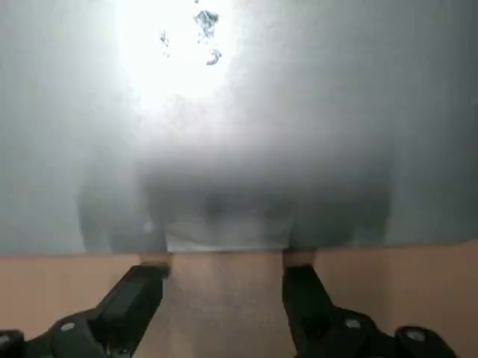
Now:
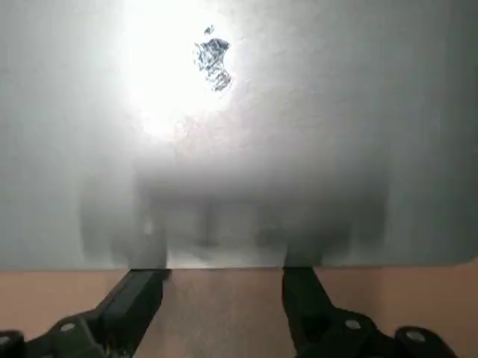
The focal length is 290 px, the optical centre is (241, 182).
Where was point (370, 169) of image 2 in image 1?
out of view
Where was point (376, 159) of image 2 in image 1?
out of view
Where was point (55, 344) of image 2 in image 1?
on the gripper
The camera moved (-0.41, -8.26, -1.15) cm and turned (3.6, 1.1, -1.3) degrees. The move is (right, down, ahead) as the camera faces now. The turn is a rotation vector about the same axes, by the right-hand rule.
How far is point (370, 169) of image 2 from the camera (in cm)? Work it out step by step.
Match in image 1: out of view, so can't triangulate
Depth ~ 14.6 cm
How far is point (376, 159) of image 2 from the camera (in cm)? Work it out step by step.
Match in image 1: out of view, so can't triangulate
Depth ~ 14.5 cm
